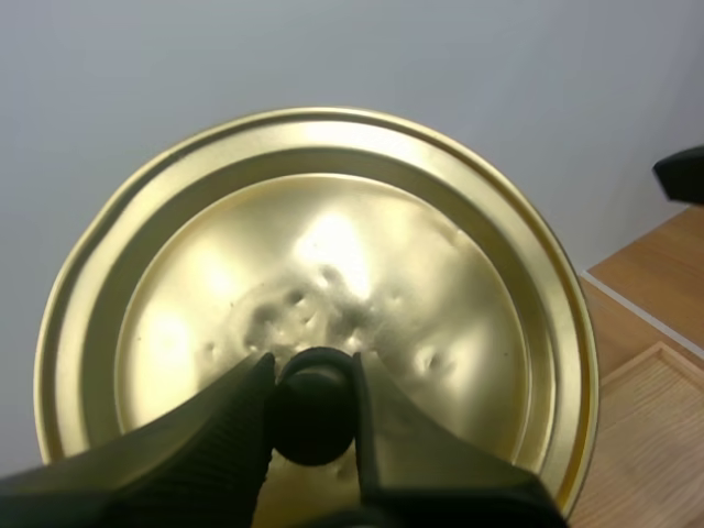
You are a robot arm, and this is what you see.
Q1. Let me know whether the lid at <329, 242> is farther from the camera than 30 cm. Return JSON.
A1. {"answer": false}

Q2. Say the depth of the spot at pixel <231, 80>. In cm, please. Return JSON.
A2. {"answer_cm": 30}

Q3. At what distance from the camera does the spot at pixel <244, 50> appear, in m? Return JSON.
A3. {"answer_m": 0.29}

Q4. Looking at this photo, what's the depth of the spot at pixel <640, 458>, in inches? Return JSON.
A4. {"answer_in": 18}

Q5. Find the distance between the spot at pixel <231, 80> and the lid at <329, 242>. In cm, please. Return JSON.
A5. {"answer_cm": 21}

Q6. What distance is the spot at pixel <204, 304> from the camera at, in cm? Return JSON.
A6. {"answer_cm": 15}

